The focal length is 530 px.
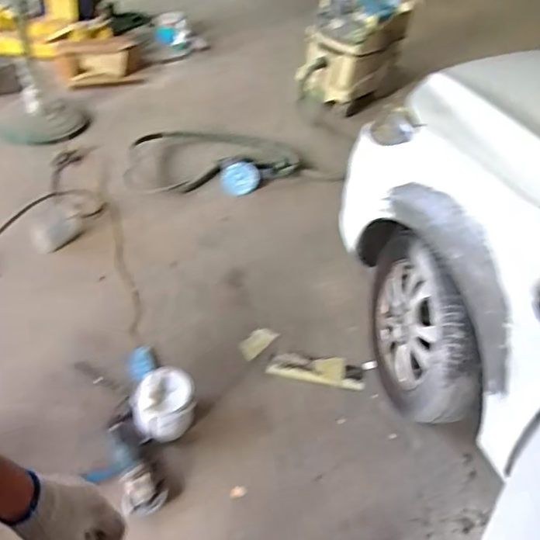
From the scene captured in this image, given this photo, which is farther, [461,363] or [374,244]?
[374,244]

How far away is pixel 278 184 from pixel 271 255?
1.448ft

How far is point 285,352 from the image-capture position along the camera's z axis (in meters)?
1.784

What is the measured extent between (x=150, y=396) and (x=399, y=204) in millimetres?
829

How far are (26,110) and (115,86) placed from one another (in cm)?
52.8

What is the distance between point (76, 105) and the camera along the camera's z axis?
2.448 metres

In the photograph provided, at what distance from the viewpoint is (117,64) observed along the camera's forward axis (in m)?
2.661

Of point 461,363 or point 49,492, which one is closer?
point 49,492

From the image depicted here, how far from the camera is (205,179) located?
88.31 inches

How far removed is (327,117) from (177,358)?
5.137 feet

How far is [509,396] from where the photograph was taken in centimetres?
118.0

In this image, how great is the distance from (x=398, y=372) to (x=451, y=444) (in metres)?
0.263

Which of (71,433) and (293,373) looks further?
(293,373)

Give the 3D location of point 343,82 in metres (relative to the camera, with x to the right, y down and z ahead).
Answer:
(0.367, -0.939, 2.675)

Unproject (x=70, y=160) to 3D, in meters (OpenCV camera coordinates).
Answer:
(-0.843, -0.463, 2.252)

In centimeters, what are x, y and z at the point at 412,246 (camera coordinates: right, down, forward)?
(40.4, -6.7, 151.5)

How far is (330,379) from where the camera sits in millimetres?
1677

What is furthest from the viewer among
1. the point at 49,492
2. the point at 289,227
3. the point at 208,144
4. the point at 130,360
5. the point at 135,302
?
the point at 208,144

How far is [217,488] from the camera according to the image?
4.540 ft

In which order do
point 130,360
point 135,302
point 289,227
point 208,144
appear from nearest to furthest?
point 130,360, point 135,302, point 289,227, point 208,144

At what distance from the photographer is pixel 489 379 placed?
1.210 metres

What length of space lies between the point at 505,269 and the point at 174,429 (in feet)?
3.067

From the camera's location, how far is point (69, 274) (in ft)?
6.057
